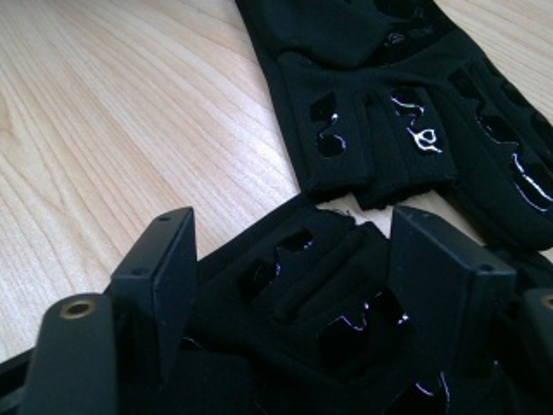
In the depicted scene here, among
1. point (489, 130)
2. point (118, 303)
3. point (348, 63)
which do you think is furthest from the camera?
point (348, 63)

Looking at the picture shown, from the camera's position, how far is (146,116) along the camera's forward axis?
0.16 meters

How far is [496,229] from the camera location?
0.410ft

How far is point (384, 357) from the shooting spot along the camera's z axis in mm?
103

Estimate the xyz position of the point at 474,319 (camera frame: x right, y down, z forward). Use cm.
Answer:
(3.5, 2.0, 6.7)

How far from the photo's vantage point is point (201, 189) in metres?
0.15

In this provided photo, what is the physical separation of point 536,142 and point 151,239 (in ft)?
0.44

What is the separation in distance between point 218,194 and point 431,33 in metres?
0.12

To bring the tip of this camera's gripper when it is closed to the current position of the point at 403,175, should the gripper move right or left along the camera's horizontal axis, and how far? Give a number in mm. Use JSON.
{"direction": "right", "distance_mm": 41}

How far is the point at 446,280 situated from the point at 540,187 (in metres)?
0.08

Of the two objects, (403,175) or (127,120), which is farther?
(127,120)

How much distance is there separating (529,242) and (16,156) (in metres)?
0.19

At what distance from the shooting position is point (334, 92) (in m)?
0.15

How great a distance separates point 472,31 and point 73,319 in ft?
0.72

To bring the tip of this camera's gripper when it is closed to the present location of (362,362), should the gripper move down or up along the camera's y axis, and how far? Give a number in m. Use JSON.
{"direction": "down", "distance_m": 0.036}

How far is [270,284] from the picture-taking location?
115mm

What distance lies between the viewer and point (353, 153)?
13.7cm

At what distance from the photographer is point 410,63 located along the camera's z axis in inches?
6.31

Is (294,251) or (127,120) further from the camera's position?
(127,120)

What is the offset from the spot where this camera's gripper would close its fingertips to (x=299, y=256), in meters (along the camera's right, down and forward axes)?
(0.003, 0.009, 0.006)

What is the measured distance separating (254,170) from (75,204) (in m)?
0.07

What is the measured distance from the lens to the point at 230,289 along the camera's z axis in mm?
109

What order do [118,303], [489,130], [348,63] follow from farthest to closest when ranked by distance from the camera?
[348,63] → [489,130] → [118,303]

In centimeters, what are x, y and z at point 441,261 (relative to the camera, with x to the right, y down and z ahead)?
(3.2, 1.0, 7.4)

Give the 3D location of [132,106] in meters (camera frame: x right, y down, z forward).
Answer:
(-0.065, -0.045, 0.166)

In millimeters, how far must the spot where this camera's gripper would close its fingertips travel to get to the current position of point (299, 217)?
18

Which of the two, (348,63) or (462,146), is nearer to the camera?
(462,146)
